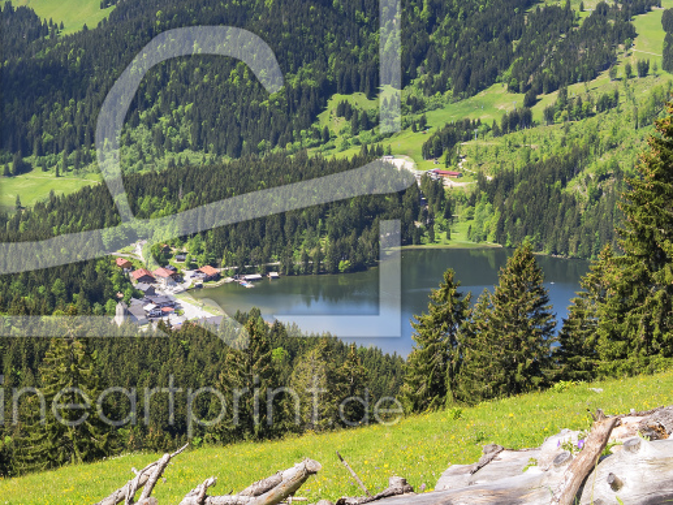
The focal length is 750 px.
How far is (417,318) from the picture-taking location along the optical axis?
174 ft

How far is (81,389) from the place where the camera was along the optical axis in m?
50.3

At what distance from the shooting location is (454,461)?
16.5 metres

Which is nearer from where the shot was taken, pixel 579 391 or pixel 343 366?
pixel 579 391

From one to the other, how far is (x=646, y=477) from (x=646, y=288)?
36.1 meters

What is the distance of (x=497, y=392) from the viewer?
168ft

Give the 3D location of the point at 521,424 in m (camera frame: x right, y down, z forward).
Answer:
(4.19, 4.07, 19.98)

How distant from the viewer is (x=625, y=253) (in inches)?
1531

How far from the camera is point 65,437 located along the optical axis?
5176cm

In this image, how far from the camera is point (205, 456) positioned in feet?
83.2

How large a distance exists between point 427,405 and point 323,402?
13.2 m

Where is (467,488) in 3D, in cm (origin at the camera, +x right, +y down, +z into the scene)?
(93, 179, 634)

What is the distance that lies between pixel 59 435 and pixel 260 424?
1663 centimetres

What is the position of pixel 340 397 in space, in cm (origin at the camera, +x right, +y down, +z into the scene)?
(-38, 1213, 6680)

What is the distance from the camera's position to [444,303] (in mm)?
53453

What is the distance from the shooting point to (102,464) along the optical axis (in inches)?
1099

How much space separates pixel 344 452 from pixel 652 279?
2206cm

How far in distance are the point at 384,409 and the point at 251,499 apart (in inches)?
2375

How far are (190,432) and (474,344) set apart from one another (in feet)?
90.3
